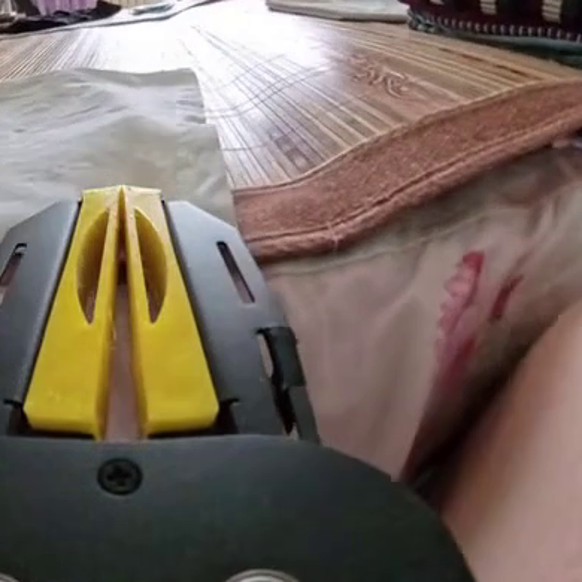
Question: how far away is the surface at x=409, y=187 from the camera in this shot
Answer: 21.3 centimetres

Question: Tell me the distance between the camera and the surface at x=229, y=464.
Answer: 5.8 centimetres

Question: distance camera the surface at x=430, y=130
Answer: 24.3 centimetres

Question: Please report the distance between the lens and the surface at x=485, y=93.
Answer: 26.7 centimetres

